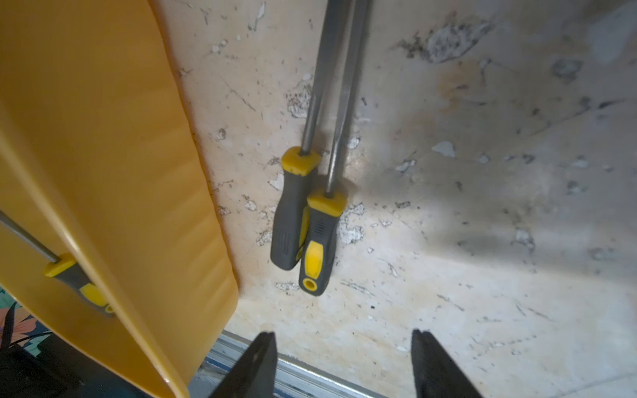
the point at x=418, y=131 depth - 0.090m
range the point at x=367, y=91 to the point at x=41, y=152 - 0.096m
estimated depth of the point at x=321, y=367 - 0.207m
